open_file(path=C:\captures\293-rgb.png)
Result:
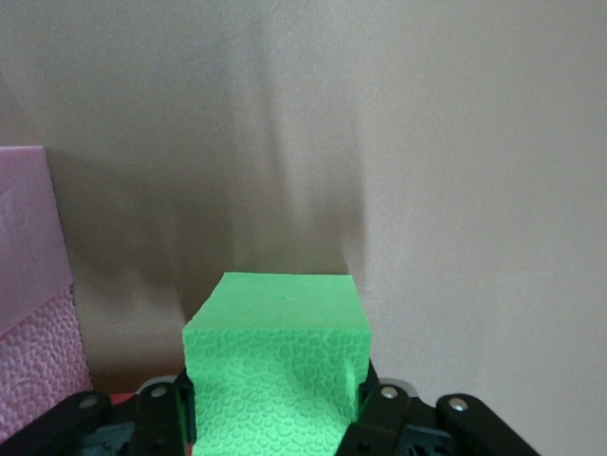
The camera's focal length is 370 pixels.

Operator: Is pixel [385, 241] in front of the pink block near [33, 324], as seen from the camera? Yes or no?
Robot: No
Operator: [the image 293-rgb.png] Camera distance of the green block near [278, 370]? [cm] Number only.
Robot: 11.9
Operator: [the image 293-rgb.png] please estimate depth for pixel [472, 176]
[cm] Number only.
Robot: 16.9
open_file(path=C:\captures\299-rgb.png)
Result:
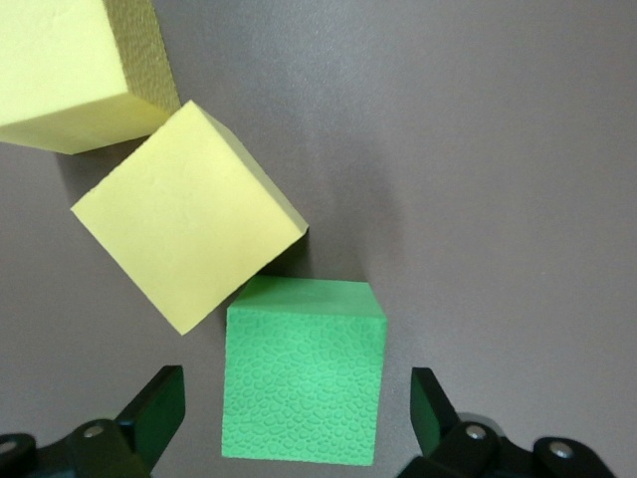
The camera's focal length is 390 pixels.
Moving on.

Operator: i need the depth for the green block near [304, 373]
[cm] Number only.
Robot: 14.5
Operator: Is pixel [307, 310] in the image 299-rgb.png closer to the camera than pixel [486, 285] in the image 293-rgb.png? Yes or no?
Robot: Yes
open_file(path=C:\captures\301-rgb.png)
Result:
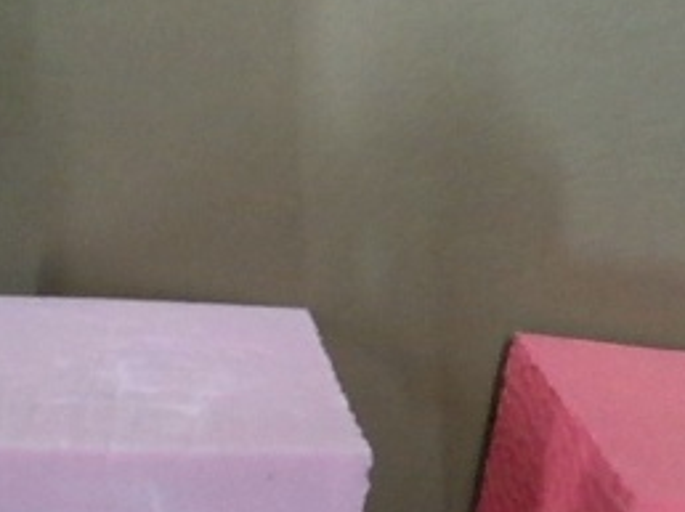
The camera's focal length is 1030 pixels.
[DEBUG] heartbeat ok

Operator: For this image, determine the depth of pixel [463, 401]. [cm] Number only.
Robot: 20.0
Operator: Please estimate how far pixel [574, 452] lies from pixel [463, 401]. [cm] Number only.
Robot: 4.0
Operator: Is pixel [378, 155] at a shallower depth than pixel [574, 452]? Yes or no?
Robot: No
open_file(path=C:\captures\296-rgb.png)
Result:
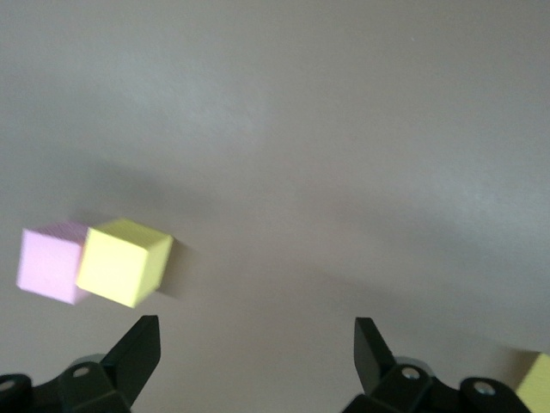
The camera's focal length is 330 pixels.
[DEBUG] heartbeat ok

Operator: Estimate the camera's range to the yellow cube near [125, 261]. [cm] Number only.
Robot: 31.8
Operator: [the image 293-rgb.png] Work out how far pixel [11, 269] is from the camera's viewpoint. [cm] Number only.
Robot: 12.5
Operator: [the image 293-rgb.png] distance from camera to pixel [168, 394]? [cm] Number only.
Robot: 11.3
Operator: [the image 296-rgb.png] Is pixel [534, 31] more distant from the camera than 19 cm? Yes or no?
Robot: Yes
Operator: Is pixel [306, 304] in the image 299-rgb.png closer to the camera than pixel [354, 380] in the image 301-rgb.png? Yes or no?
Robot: Yes
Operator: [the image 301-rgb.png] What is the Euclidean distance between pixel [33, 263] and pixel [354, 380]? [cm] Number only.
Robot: 6.4
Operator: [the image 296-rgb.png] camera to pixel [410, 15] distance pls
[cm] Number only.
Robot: 31.9
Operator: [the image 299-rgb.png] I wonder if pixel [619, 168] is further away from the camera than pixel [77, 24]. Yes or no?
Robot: Yes
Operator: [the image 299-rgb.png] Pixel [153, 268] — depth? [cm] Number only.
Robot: 14.1
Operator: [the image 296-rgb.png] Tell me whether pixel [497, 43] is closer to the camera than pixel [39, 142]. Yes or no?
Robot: Yes
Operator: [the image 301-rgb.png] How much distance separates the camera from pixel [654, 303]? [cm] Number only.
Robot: 19.6
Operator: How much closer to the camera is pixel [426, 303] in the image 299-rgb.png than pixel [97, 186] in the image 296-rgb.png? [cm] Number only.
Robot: 16.5
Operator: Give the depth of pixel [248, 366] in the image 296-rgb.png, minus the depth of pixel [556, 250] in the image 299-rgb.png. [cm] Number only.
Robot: 18.7
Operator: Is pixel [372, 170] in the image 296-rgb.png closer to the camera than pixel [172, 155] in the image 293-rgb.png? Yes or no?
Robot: No
